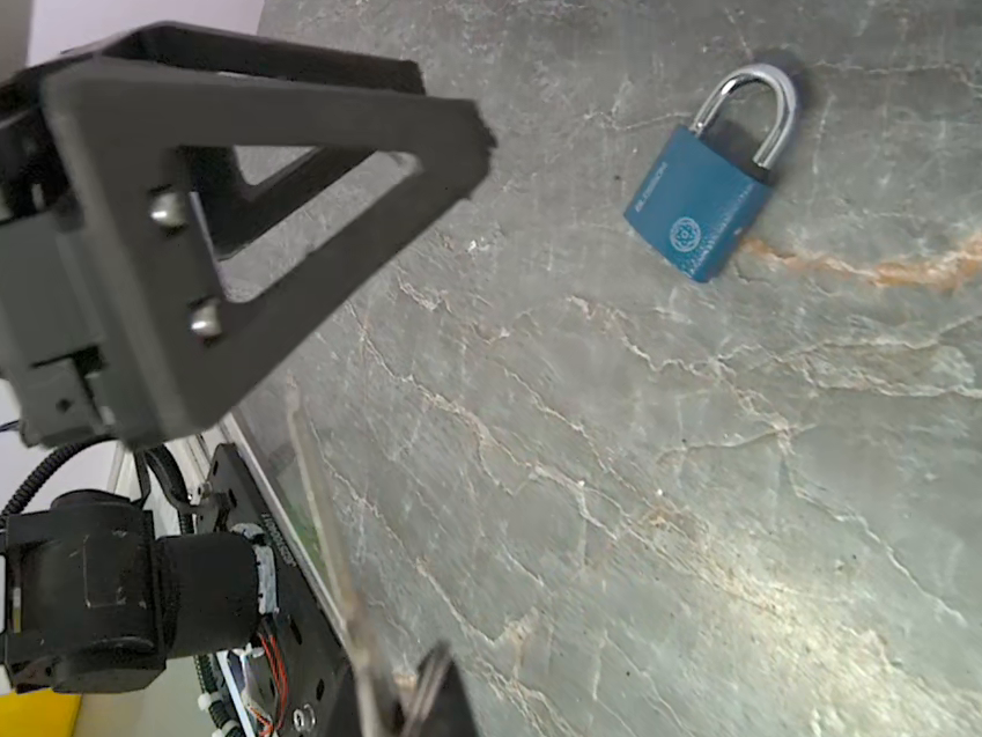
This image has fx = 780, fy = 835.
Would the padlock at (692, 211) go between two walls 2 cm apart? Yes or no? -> no
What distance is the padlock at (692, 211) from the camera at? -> 24.6 cm
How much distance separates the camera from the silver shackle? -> 24.0 cm
